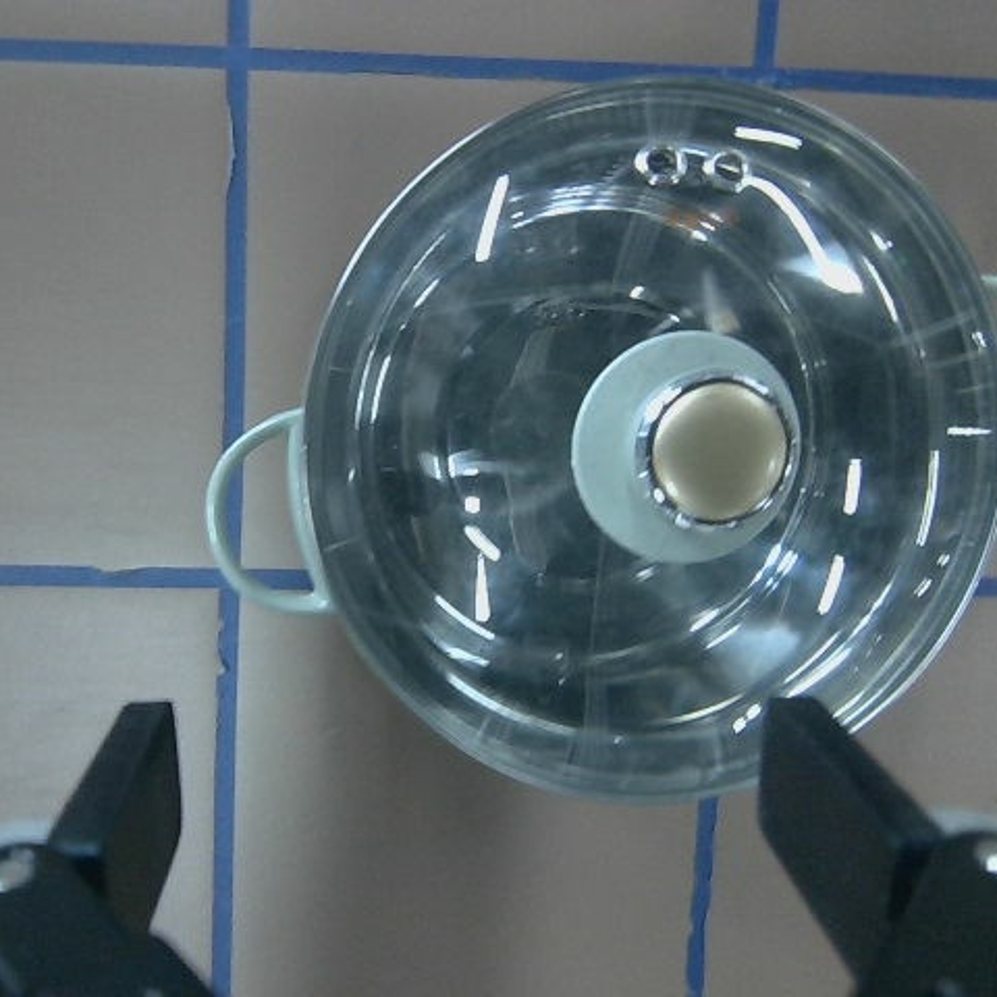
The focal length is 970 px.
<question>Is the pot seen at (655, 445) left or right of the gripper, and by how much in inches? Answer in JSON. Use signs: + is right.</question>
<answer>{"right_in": 2.3}</answer>
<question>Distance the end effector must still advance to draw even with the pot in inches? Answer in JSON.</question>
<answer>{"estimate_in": 4.7}</answer>
